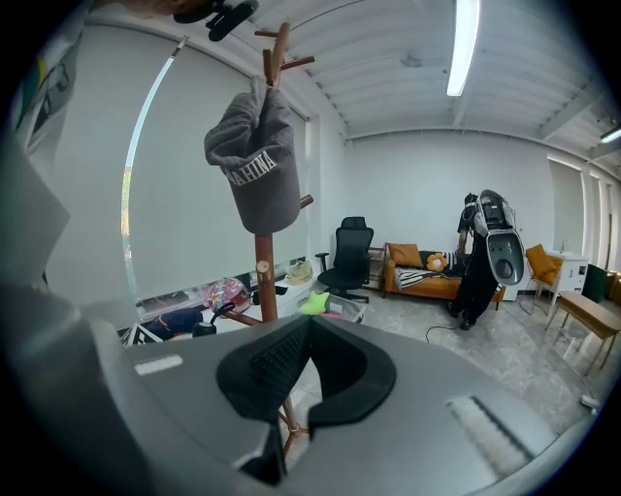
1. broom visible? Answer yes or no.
no
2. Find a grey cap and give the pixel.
(255, 175)
